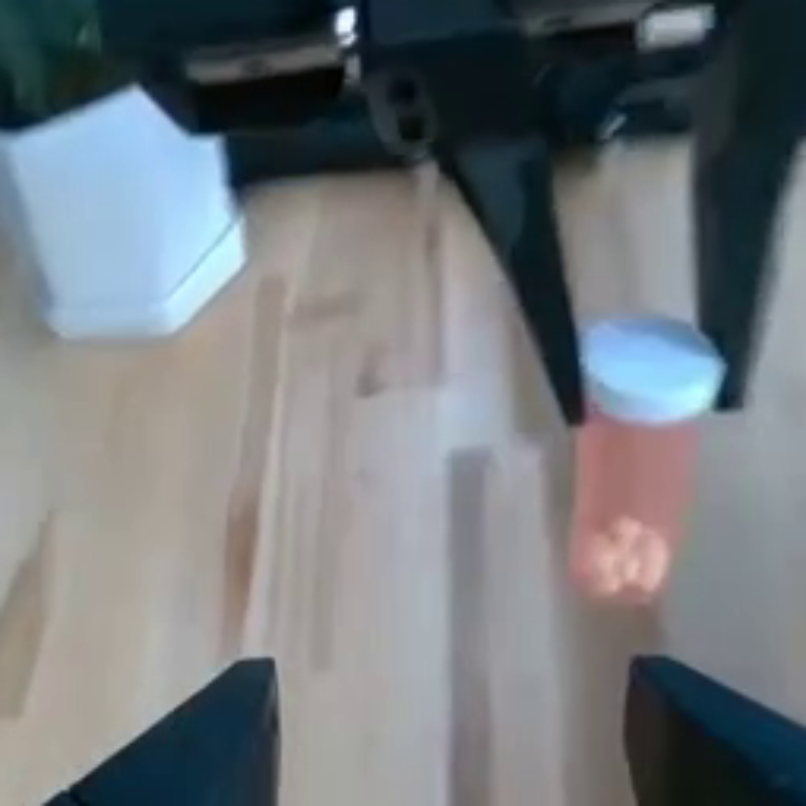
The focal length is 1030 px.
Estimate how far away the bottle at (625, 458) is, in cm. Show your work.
True size ≈ 2.2 cm
Opposite edges: (575, 455), (689, 462)
Size in the image = √((689 - 575)² + (462 - 455)²) = 114 px
Depth = focal length × true size / size in the image = 1030 × 2.2 / 114 = 19.9 cm
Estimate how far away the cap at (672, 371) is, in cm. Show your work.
True size ≈ 2.6 cm
Opposite edges: (583, 371), (722, 371)
Size in the image = 722 - 583 = 139 px
Depth = focal length × true size / size in the image = 1030 × 2.6 / 139 = 19.3 cm
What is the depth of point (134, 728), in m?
0.424
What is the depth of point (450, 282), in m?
0.552
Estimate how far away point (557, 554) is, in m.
0.442
